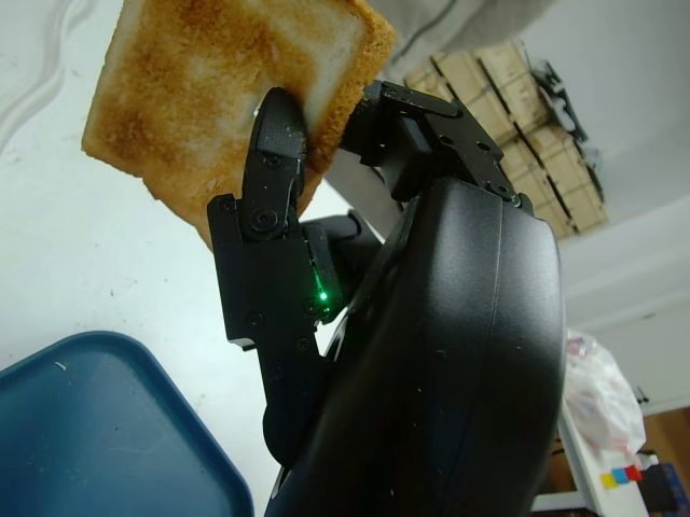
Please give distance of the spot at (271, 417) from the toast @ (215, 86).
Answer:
10.3 centimeters.
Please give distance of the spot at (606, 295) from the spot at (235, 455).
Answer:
430.1 centimeters.
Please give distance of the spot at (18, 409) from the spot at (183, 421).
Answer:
8.6 centimeters.
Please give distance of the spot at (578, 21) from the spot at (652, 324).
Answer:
295.2 centimeters.
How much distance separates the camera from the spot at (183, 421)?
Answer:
21.0 centimeters.
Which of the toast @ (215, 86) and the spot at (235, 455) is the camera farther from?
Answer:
The spot at (235, 455).
